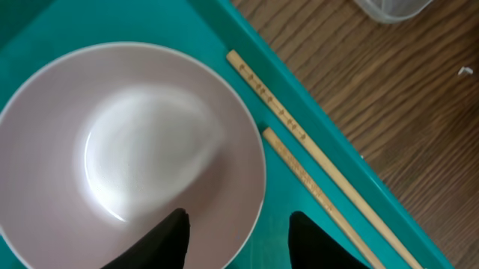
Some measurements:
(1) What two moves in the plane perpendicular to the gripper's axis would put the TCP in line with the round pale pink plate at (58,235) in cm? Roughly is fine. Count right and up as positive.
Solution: -9, -3
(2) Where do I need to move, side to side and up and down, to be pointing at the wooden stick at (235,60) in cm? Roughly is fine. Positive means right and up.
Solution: 0, 5
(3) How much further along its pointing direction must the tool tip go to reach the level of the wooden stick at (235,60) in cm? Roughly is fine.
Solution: 9
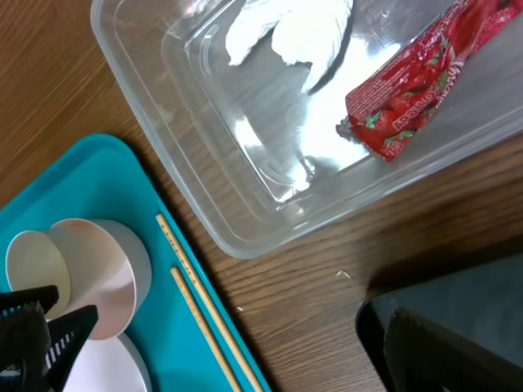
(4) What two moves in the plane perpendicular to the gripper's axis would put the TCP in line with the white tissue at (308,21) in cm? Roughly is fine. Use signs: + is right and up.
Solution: 6, 8
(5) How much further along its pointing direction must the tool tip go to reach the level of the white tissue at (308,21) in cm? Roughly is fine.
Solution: 20
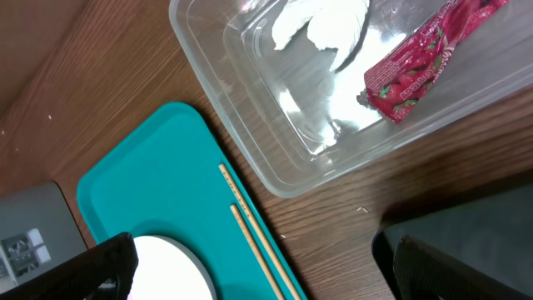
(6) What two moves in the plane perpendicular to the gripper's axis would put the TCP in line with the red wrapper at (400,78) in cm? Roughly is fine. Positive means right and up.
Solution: 11, 3
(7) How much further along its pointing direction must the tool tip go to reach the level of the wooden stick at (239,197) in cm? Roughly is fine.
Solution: 20
